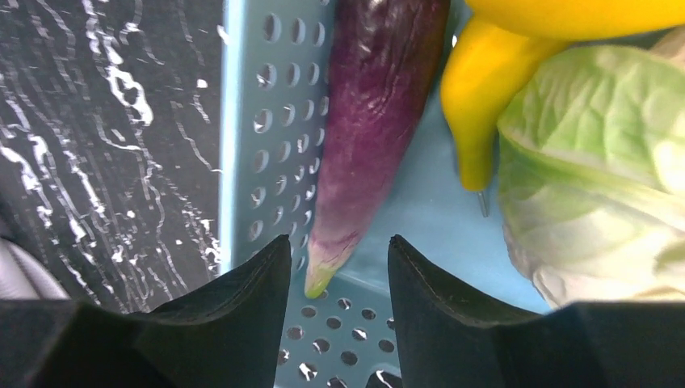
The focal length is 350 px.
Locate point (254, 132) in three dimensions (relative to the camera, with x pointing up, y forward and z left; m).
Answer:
(0.022, 0.118, 0.030)

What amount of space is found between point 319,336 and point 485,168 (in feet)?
0.376

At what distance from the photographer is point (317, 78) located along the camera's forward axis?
0.464 feet

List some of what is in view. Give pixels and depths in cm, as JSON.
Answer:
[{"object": "light-blue perforated plastic basket", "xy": [266, 121], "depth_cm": 12.3}, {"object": "purple eggplant", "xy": [367, 121], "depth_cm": 13.6}]

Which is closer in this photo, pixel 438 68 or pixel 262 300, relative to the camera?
pixel 262 300

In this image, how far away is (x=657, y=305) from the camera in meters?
0.034

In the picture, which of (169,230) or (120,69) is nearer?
(120,69)

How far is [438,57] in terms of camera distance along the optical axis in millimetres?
133

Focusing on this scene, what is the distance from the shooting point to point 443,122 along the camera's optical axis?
0.547ft

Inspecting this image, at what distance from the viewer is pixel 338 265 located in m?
0.182

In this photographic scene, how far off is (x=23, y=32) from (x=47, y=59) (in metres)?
0.024

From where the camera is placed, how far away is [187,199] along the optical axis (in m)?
0.249

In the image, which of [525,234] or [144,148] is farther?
[144,148]

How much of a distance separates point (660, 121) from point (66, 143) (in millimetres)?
352

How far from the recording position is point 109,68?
0.760ft

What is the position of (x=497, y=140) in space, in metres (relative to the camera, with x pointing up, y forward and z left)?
(0.024, 0.147, -0.065)

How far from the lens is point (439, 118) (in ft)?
0.547

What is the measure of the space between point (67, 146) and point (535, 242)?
33.2 cm
